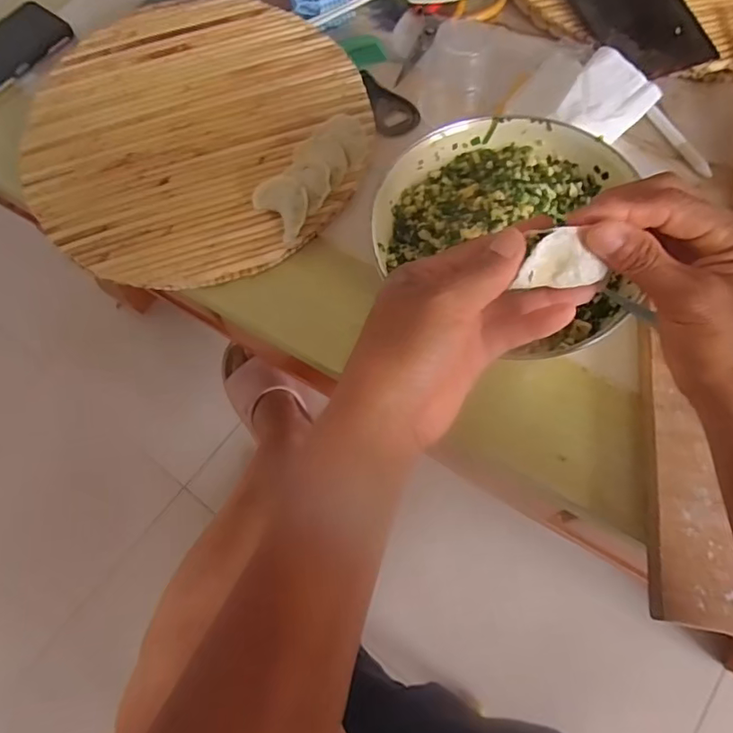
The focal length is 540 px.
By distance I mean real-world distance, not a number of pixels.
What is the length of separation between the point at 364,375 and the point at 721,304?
15.9 cm

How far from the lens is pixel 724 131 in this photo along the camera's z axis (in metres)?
0.500

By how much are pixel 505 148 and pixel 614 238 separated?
22.4cm

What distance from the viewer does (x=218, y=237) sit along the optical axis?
1.561 feet

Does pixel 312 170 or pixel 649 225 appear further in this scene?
pixel 312 170

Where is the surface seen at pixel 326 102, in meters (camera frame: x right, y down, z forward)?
(-0.040, -0.260, 0.527)

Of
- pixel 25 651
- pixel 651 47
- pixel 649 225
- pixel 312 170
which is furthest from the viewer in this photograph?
pixel 25 651

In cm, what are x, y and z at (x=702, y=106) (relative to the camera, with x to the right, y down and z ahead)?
(32.4, -25.1, 51.6)

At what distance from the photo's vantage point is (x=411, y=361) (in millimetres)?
227

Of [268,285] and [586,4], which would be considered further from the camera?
[586,4]

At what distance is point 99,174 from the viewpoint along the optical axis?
50.6 cm

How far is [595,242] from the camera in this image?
250mm

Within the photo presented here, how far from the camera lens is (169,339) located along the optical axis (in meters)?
1.238

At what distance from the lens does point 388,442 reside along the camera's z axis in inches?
9.03

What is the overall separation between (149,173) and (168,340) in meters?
0.790

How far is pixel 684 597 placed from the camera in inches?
13.76

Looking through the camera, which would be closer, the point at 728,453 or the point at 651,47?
the point at 728,453

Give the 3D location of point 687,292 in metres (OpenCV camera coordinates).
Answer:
(0.143, -0.033, 0.239)

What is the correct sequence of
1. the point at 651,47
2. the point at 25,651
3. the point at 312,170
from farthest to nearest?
the point at 25,651, the point at 651,47, the point at 312,170

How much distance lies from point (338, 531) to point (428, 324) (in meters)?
0.094

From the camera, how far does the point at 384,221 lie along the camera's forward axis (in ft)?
1.356

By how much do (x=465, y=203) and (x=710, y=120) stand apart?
29.3 centimetres

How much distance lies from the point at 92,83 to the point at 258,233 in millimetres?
255
